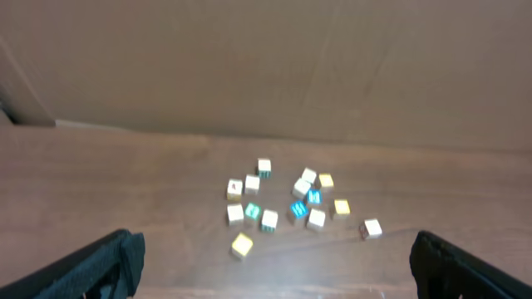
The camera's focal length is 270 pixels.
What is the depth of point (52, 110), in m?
0.684
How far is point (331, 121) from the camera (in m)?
0.715
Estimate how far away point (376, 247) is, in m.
0.582
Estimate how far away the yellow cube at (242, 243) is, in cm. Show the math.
True span ≈ 4.0 cm
Edges: (235, 254), (247, 236)
Span in pixels = √((247 − 235)² + (254 − 236)²) = 22 px
Distance from the camera = focal length × true span ÷ span in pixels = 270 × 4.0 ÷ 22 = 49.1 cm
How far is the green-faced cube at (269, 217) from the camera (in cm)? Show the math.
True span ≈ 4.2 cm
Edges: (267, 231), (271, 210)
Span in pixels = √((271 − 267)² + (231 − 210)²) = 21 px
Distance from the camera = focal length × true span ÷ span in pixels = 270 × 4.2 ÷ 21 = 54.0 cm
